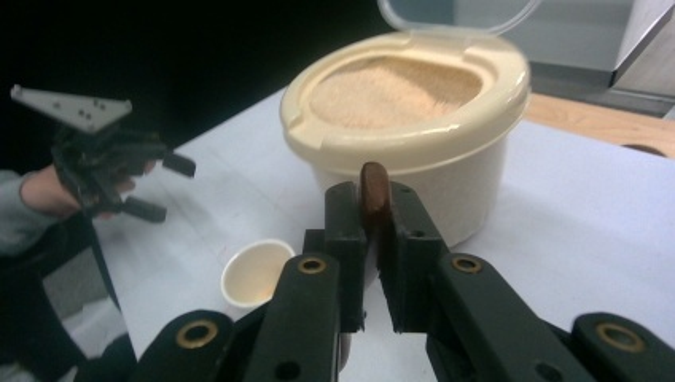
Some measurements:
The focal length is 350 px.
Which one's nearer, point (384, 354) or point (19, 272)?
point (384, 354)

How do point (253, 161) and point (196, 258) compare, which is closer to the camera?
point (196, 258)

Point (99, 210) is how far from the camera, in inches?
13.4

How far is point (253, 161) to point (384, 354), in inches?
13.4

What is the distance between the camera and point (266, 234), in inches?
15.8

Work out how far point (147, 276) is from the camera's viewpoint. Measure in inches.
15.5

